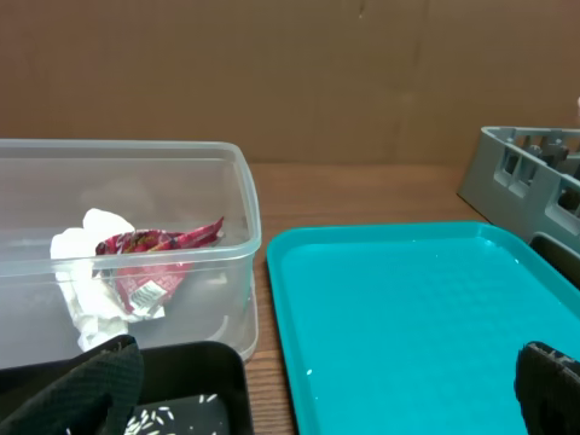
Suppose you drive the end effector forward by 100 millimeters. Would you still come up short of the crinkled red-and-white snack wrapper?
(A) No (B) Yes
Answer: (B) Yes
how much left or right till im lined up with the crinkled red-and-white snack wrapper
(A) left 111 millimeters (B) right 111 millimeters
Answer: (A) left 111 millimeters
